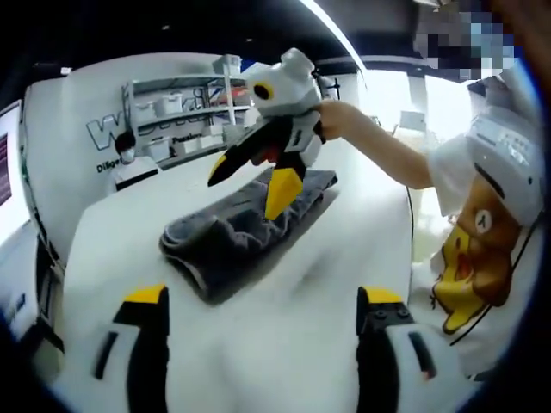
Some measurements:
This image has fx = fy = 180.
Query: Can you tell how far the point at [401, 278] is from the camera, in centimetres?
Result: The camera is separated from the point at [401, 278] by 16.0 centimeters.
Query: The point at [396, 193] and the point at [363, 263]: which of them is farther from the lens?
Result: Of the point at [396, 193] and the point at [363, 263], the one sitting further away is the point at [396, 193].
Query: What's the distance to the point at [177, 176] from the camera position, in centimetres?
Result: Seen from the camera, the point at [177, 176] lies at a depth of 75.4 centimeters.
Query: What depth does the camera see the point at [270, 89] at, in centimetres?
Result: In camera coordinates, the point at [270, 89] has a depth of 17.3 centimeters.
